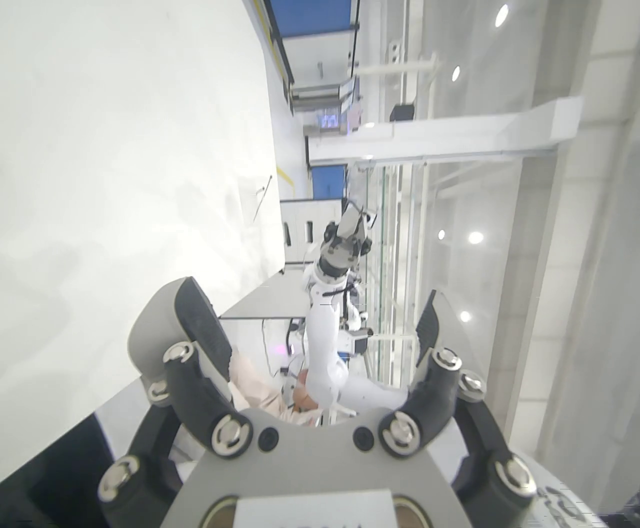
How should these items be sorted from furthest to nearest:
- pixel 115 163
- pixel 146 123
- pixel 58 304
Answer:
pixel 146 123 → pixel 115 163 → pixel 58 304

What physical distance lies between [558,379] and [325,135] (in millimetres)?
4532

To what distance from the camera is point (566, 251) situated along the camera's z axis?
8.511 ft

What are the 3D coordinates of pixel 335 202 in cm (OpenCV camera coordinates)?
(10.9, -34.0, 113.2)

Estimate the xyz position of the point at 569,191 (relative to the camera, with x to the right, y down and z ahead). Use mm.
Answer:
(2839, -871, 2478)

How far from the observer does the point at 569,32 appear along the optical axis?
2400mm

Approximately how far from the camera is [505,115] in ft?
8.74

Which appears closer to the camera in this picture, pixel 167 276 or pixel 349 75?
pixel 167 276

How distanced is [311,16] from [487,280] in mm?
3786

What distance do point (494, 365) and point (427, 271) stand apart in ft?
5.98

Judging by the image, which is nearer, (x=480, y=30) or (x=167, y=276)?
(x=167, y=276)

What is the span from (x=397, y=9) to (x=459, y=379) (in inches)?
211.05

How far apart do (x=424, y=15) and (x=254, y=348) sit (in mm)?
5386

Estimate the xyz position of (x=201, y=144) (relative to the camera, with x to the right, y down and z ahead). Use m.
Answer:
(-0.154, -0.171, 0.303)

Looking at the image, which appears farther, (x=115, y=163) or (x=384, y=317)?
(x=384, y=317)

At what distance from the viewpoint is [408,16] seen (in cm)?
347.5

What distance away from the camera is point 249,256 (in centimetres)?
44.4

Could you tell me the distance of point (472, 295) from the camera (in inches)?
142.42

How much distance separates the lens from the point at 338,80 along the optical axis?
253.4 cm

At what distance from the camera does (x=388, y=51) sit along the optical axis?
355.1cm

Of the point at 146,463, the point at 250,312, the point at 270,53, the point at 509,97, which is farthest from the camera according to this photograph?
the point at 509,97

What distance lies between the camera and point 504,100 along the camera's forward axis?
2.86 m

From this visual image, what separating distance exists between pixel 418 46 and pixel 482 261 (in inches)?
141.87
